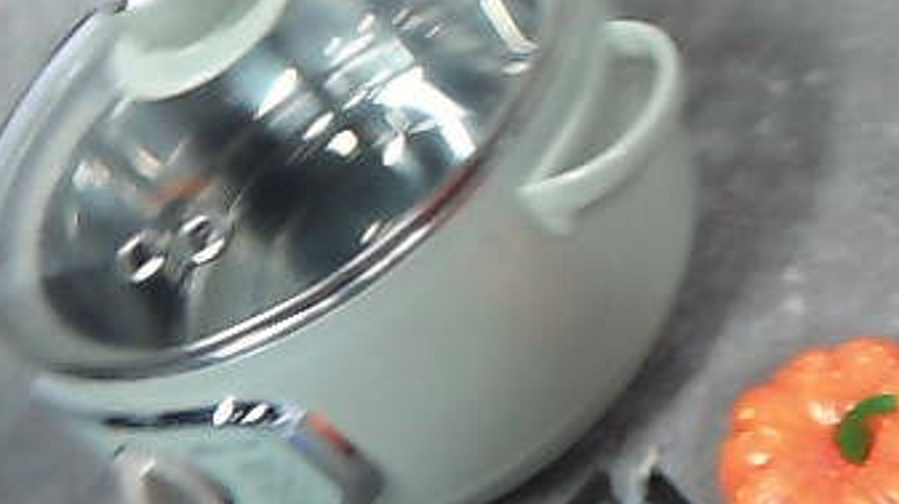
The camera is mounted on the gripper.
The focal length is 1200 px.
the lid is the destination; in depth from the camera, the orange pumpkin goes farther
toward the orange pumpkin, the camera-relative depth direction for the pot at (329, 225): closer
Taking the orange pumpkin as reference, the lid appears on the left side in the photo.
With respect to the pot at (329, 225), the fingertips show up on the right side of the frame.
